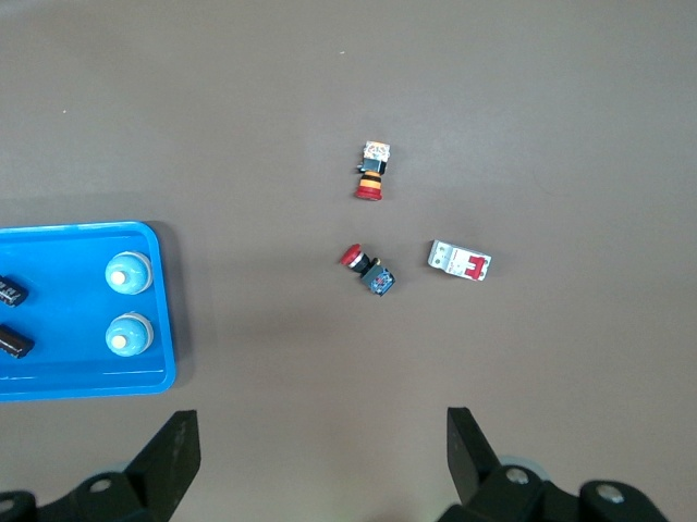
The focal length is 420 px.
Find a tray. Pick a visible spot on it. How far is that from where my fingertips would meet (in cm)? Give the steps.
Where the fingertips would meet: pixel (323, 415), depth ≈ 16.4 cm
Tray: pixel (59, 261), depth ≈ 63.3 cm
Forward = object depth - fingertip depth = 63.3 - 16.4 = 46.9 cm
Right of the fingertips ≈ -43.2 cm
Down from the fingertips ≈ -6.2 cm
Straight-line distance = √(forward² + right² + down²) = √(46.9² + (-43.2)² + (-6.2)²) = 64.1 cm
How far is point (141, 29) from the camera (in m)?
0.58
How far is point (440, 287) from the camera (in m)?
0.63
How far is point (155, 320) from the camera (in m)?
0.65
